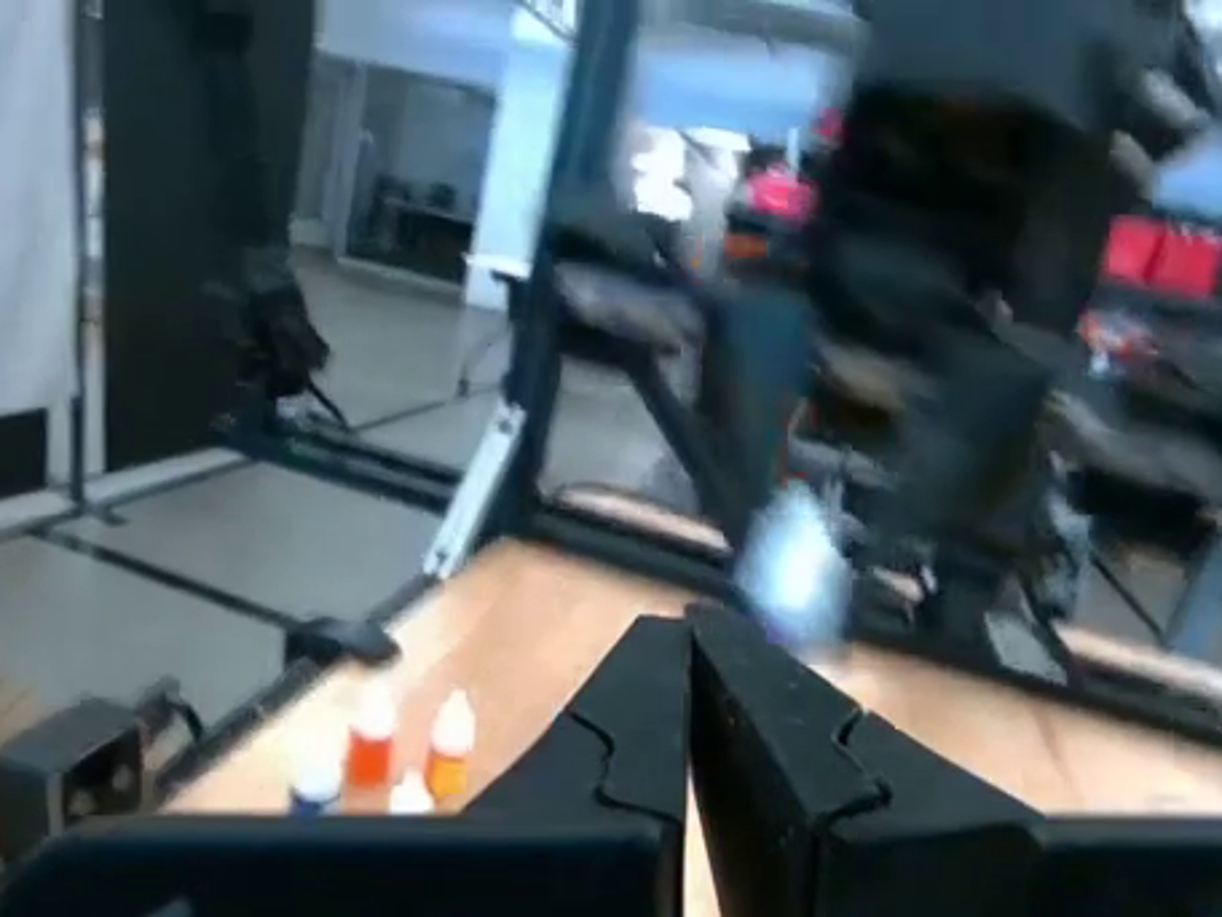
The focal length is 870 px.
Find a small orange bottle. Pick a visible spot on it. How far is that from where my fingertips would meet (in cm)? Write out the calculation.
Where the fingertips would meet: at (684, 633), depth ≈ 10.9 cm
Small orange bottle: at (376, 711), depth ≈ 38.9 cm
Ahead = object depth - fingertip depth = 38.9 - 10.9 = 28.0 cm
Right of the fingertips ≈ -11.1 cm
Down from the fingertips ≈ 8.3 cm
Total distance = sqrt(ahead^2 + right^2 + down^2) = sqrt(28.0^2 + (-11.1)^2 + 8.3^2) = 31.2 cm
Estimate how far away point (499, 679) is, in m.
0.51
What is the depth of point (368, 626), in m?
0.52
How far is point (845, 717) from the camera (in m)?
0.07
